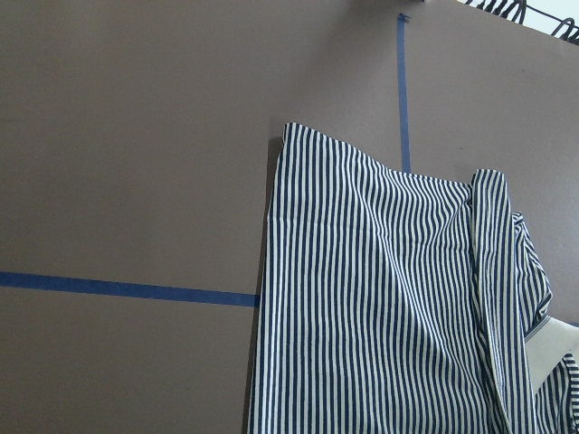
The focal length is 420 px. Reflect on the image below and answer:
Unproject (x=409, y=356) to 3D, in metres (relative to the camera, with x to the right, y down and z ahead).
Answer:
(0.104, 0.120, 0.368)

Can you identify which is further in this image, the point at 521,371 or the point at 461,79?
the point at 461,79

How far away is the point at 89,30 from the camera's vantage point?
361 mm

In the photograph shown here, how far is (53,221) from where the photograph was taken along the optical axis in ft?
1.015

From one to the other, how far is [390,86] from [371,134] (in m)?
0.068

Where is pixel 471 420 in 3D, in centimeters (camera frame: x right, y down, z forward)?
(15.9, 17.7, 36.7)

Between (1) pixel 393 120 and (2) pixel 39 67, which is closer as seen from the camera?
(2) pixel 39 67

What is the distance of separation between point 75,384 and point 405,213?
0.312 meters

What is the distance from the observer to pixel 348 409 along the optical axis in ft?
1.111

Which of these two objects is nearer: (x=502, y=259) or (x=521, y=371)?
(x=521, y=371)

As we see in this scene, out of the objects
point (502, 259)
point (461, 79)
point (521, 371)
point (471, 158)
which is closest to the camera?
point (521, 371)

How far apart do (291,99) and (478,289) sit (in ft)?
0.855

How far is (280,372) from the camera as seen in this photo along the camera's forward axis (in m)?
0.331

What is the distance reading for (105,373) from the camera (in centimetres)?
29.2

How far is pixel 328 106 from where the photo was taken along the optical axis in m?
0.423

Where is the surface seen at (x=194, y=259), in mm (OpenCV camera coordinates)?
(-76, 32, 335)

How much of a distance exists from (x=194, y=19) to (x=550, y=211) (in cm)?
44.1

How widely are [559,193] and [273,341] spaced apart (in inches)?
15.55

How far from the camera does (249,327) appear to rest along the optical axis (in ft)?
1.096

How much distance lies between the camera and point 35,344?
28.4cm

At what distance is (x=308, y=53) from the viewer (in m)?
0.433

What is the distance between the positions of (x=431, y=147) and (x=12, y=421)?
1.418 feet

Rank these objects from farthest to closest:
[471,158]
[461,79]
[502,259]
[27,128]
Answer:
[461,79] → [471,158] → [502,259] → [27,128]
